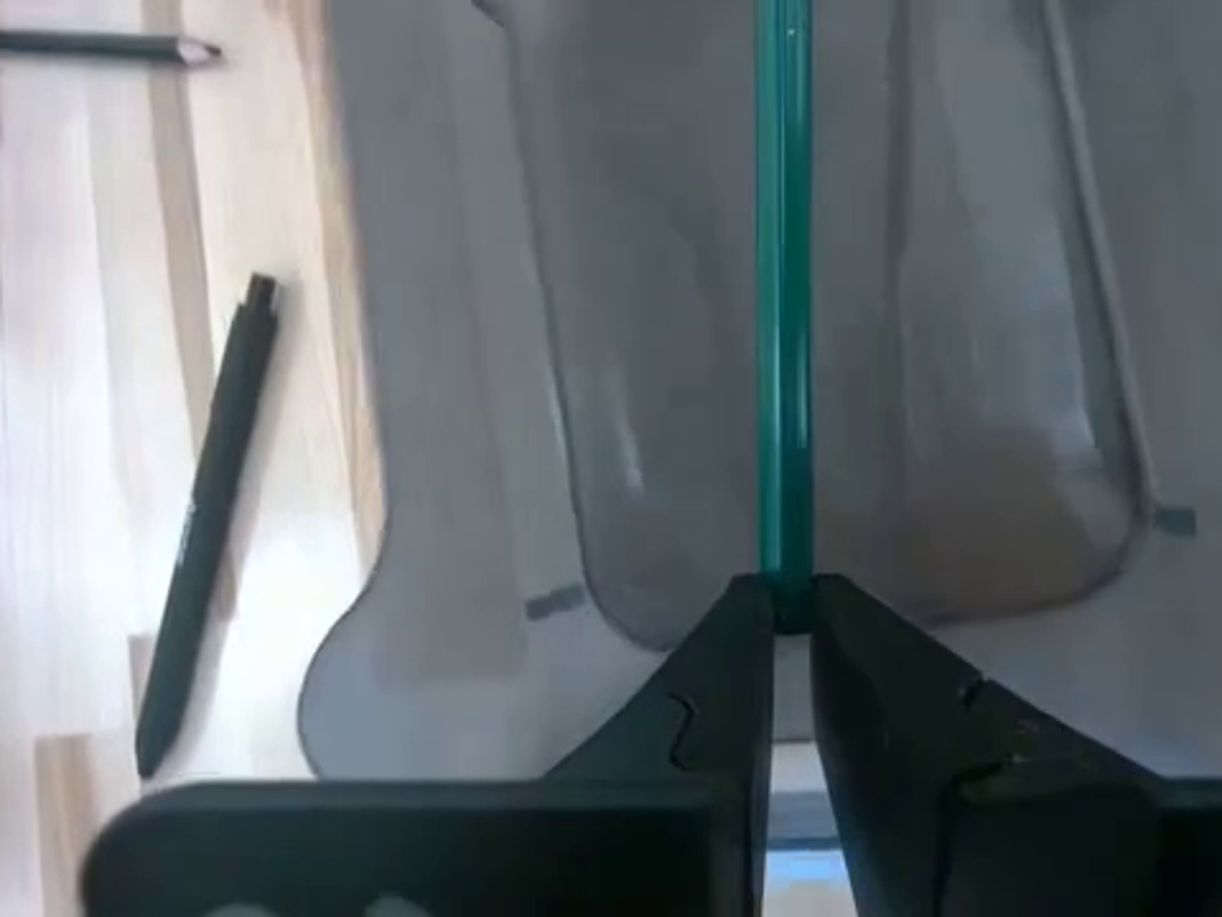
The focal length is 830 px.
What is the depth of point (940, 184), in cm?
17.4
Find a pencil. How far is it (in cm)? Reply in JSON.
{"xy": [253, 332], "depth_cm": 23.1}
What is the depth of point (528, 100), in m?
0.209
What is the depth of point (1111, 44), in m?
0.167
